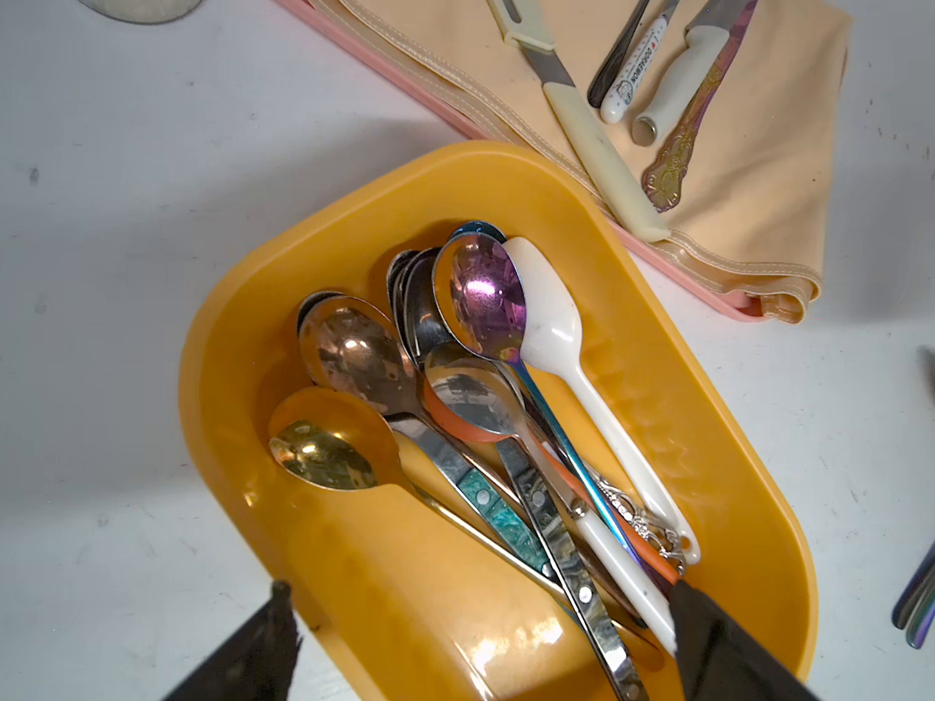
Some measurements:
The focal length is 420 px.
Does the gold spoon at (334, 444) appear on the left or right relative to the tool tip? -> The answer is left.
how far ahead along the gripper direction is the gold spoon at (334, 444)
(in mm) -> About 71mm.
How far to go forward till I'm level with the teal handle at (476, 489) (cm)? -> 8.9cm from the fingertips.
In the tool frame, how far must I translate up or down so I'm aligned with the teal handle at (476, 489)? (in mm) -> It's 46mm down.
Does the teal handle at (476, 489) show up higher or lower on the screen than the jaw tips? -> In the camera image, the teal handle at (476, 489) appears higher than the jaw tips.
